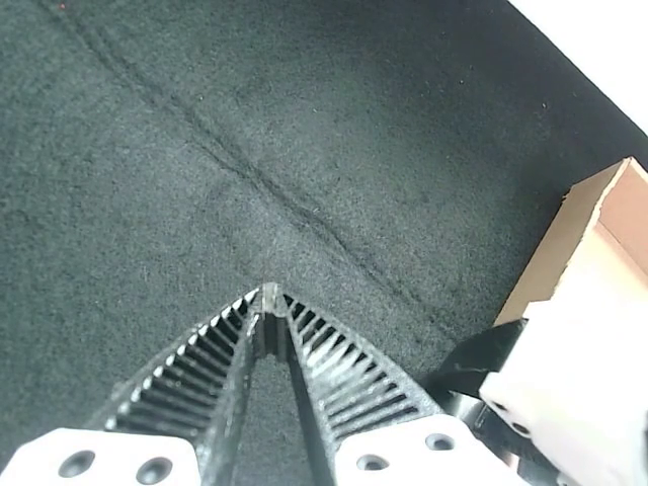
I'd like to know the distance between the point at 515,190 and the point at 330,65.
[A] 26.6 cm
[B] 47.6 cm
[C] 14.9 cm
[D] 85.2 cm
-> C
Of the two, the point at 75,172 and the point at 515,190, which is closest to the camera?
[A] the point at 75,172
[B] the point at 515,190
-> A
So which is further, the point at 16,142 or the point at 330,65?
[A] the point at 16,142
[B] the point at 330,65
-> B
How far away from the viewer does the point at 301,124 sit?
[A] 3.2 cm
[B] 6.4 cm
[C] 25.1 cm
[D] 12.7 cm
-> C
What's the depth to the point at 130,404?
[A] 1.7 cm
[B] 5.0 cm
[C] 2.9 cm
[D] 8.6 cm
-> D
